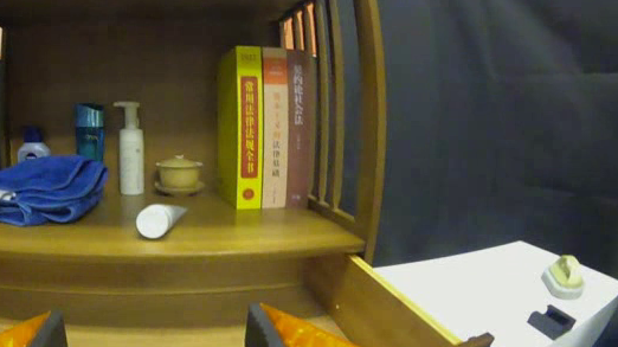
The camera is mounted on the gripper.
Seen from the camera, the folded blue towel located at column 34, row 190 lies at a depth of 42.2 cm.
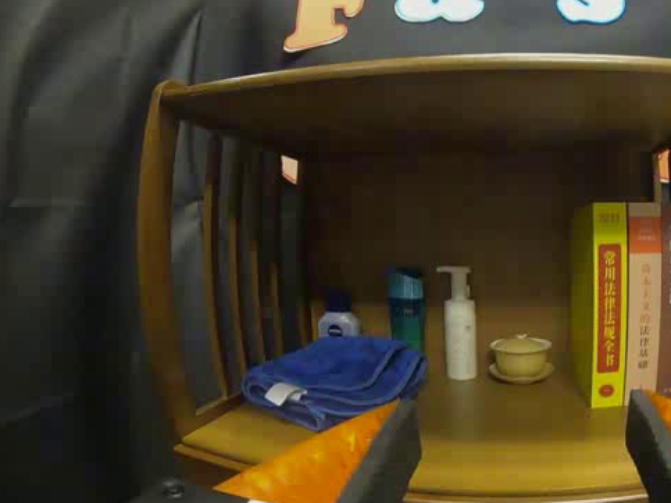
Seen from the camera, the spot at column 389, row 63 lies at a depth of 36.6 cm.
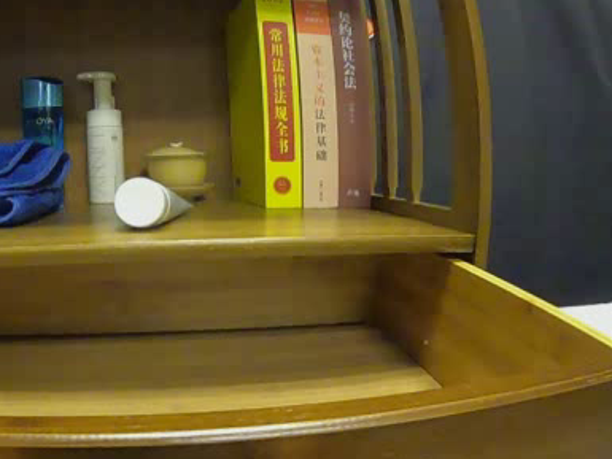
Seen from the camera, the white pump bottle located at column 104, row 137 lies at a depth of 61.7 cm.
